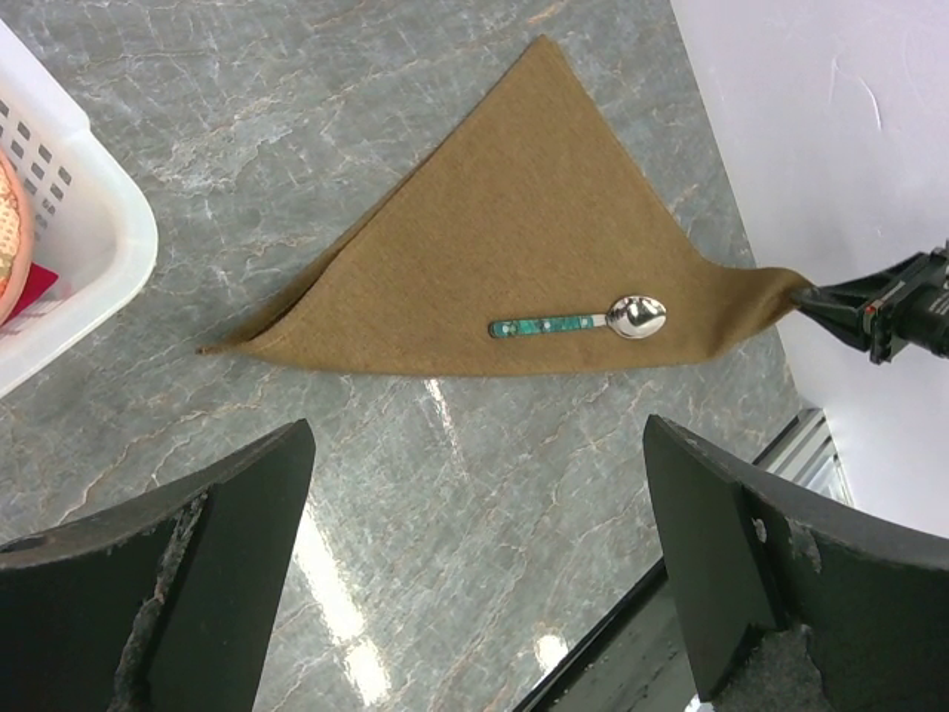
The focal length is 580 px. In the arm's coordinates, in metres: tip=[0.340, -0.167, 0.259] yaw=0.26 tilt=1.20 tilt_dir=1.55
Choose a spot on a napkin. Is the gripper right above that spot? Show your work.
Napkin: at (528, 218)
Where the gripper would land: (238, 466)
Gap right in the image ≈ 0.228 m
Gap up in the image ≈ 0.224 m
Image right, in the arm's axes = (cos(yaw), sin(yaw)) = (cos(0.26), sin(0.26)) = (0.966, 0.257)
Image up, in the arm's axes = (-sin(yaw), cos(yaw)) = (-0.257, 0.966)
Move = gap right × image right + gap up × image up = 0.228 × (0.966, 0.257) + 0.224 × (-0.257, 0.966) = (0.163, 0.275) m
New position = tip + move = (0.340, -0.167) + (0.163, 0.275) = (0.503, 0.108) m
Distance to move = √(0.163² + 0.275²) = 0.320 m
Lined up (within 0.02 m)? 0.320 ≥ 0.02, so no
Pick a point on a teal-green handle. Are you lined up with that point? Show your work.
Teal-green handle: at (549, 325)
Where the gripper would land: (238, 466)
Gap right in the image ≈ 0.245 m
Gap up in the image ≈ 0.126 m
Image right, in the arm's axes = (cos(yaw), sin(yaw)) = (cos(0.26), sin(0.26)) = (0.966, 0.257)
Image up, in the arm's axes = (-sin(yaw), cos(yaw)) = (-0.257, 0.966)
Move = gap right × image right + gap up × image up = 0.245 × (0.966, 0.257) + 0.126 × (-0.257, 0.966) = (0.204, 0.185) m
New position = tip + move = (0.340, -0.167) + (0.204, 0.185) = (0.544, 0.018) m
Distance to move = √(0.204² + 0.185²) = 0.275 m
Lined up (within 0.02 m)? 0.275 ≥ 0.02, so no
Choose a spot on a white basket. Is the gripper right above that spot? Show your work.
White basket: at (97, 233)
Where the gripper would land: (238, 466)
Gap right in the image ≈ -0.086 m
Gap up in the image ≈ 0.091 m
Image right, in the arm's axes = (cos(yaw), sin(yaw)) = (cos(0.26), sin(0.26)) = (0.966, 0.257)
Image up, in the arm's axes = (-sin(yaw), cos(yaw)) = (-0.257, 0.966)
Move = gap right × image right + gap up × image up = -0.086 × (0.966, 0.257) + 0.091 × (-0.257, 0.966) = (-0.106, 0.066) m
New position = tip + move = (0.340, -0.167) + (-0.106, 0.066) = (0.234, -0.101) m
Distance to move = √((-0.106)² + 0.066²) = 0.125 m
Lined up (within 0.02 m)? 0.125 ≥ 0.02, so no
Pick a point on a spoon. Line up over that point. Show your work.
Spoon: at (633, 318)
Where the gripper would land: (238, 466)
Gap right in the image ≈ 0.352 m
Gap up in the image ≈ 0.151 m
Image right, in the arm's axes = (cos(yaw), sin(yaw)) = (cos(0.26), sin(0.26)) = (0.966, 0.257)
Image up, in the arm's axes = (-sin(yaw), cos(yaw)) = (-0.257, 0.966)
Move = gap right × image right + gap up × image up = 0.352 × (0.966, 0.257) + 0.151 × (-0.257, 0.966) = (0.301, 0.236) m
New position = tip + move = (0.340, -0.167) + (0.301, 0.236) = (0.641, 0.069) m
Distance to move = √(0.301² + 0.236²) = 0.382 m
Lined up before the move (within 0.02 m)? 0.382 ≥ 0.02, so no
